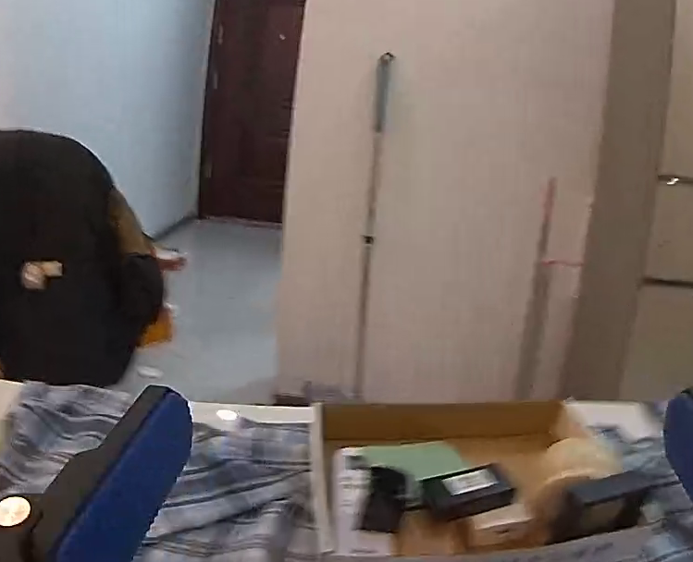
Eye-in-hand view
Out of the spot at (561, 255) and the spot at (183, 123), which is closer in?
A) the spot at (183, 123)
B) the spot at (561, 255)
B)
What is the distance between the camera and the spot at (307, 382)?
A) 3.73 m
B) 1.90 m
B)
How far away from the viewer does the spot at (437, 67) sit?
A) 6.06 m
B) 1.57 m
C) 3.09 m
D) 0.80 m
B)
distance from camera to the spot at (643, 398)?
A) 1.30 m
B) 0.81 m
A)
